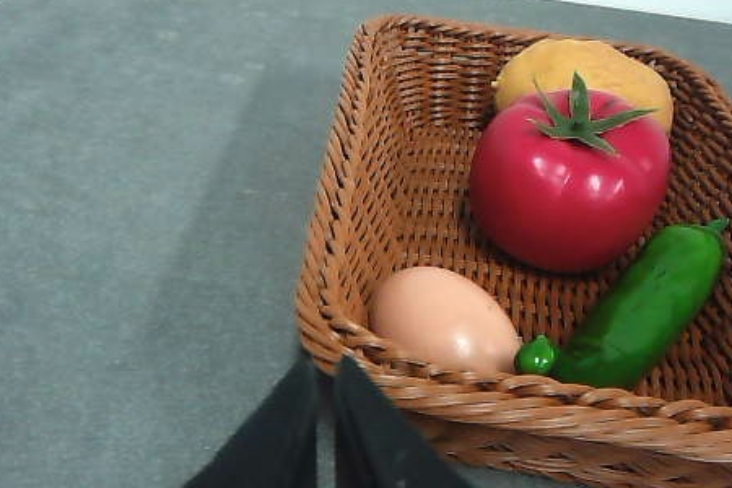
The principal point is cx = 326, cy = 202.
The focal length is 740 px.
Estimate where the green pepper is relative to the camera in 3D, returning x, y, z in cm with axes x right, y down, z forward.
Answer: 10.7, 4.6, 26.3
